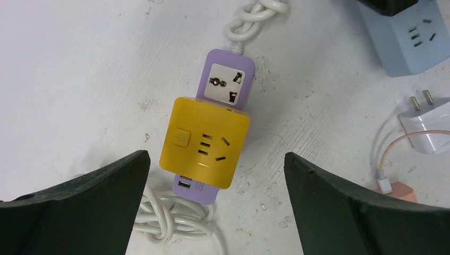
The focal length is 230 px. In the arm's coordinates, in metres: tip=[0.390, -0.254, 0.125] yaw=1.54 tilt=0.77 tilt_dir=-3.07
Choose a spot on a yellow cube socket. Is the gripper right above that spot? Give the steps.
Yellow cube socket: pixel (208, 126)
Where the gripper would land: (220, 149)
Gap right in the picture ≈ -0.009 m
Gap up in the picture ≈ 0.018 m
Picture right, in the arm's axes = (cos(yaw), sin(yaw)) = (cos(1.54), sin(1.54)) = (0.031, 1.000)
Picture up, in the arm's axes = (-sin(yaw), cos(yaw)) = (-1.000, 0.031)
Move = gap right × picture right + gap up × picture up = -0.009 × (0.031, 1.000) + 0.018 × (-1.000, 0.031) = (-0.018, -0.008) m
Goal = tip + move = (0.390, -0.254) + (-0.018, -0.008) = (0.372, -0.262) m
Distance to move = √((-0.018)² + (-0.008)²) = 0.01970 m
Lined up (within 0.02 m)? 0.01970 < 0.02, so yes
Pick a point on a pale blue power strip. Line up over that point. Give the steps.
Pale blue power strip: pixel (409, 34)
Where the gripper would land: (220, 149)
Gap right in the picture ≈ 0.153 m
Gap up in the picture ≈ 0.093 m
Picture right, in the arm's axes = (cos(yaw), sin(yaw)) = (cos(1.54), sin(1.54)) = (0.031, 1.000)
Picture up, in the arm's axes = (-sin(yaw), cos(yaw)) = (-1.000, 0.031)
Move = gap right × picture right + gap up × picture up = 0.153 × (0.031, 1.000) + 0.093 × (-1.000, 0.031) = (-0.088, 0.156) m
Goal = tip + move = (0.390, -0.254) + (-0.088, 0.156) = (0.302, -0.098) m
Distance to move = √((-0.088)² + 0.156²) = 0.179 m
Lined up to begin with (within 0.02 m)? 0.179 ≥ 0.02, so no
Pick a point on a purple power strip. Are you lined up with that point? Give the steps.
Purple power strip: pixel (189, 188)
Where the gripper would land: (220, 149)
Gap right in the picture ≈ -0.040 m
Gap up in the picture ≈ -0.057 m
Picture right, in the arm's axes = (cos(yaw), sin(yaw)) = (cos(1.54), sin(1.54)) = (0.031, 1.000)
Picture up, in the arm's axes = (-sin(yaw), cos(yaw)) = (-1.000, 0.031)
Move = gap right × picture right + gap up × picture up = -0.040 × (0.031, 1.000) + (-0.057) × (-1.000, 0.031) = (0.056, -0.042) m
Goal = tip + move = (0.390, -0.254) + (0.056, -0.042) = (0.446, -0.296) m
Distance to move = √(0.056² + (-0.042)²) = 0.070 m
Lined up (within 0.02 m)? 0.070 ≥ 0.02, so no
